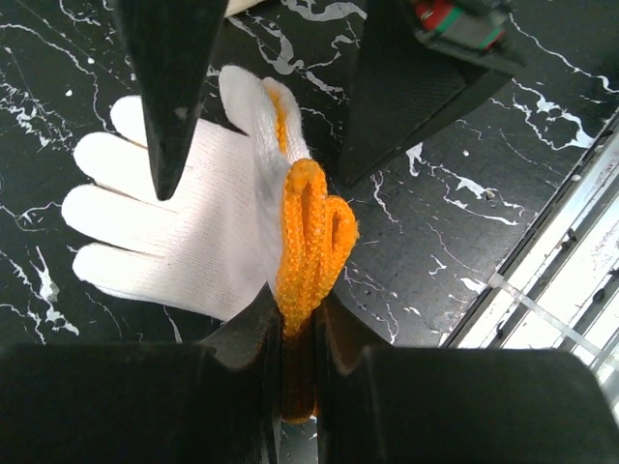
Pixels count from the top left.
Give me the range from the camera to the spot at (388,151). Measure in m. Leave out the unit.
0.162

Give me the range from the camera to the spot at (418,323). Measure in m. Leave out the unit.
0.215

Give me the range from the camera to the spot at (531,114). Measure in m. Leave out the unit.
0.221

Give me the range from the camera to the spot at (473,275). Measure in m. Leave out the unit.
0.214

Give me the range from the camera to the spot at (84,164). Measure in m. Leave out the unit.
0.222

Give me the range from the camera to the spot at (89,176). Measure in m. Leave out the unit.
0.227

